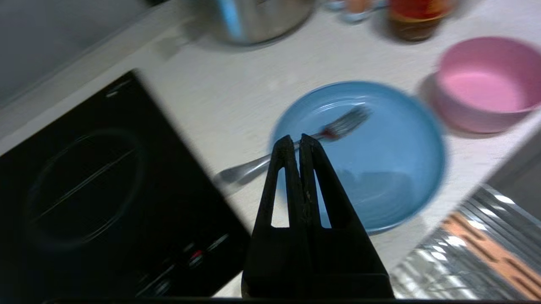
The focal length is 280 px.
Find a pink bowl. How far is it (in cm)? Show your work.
Pixel: (486, 85)
Endpoints: (484, 36), (484, 134)
Apparent size = 134 − 36 = 98 px
Real size ≈ 11.8 cm
Distance = focal length × real size / apparent size = 280 × 11.8 / 98 = 33.7 cm
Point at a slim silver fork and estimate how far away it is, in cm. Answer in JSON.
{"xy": [337, 124], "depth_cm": 36.5}
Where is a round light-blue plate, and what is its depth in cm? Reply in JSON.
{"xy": [380, 168], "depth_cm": 32.3}
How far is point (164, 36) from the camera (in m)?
0.551
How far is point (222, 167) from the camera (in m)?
0.378
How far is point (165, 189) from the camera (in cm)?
37.6
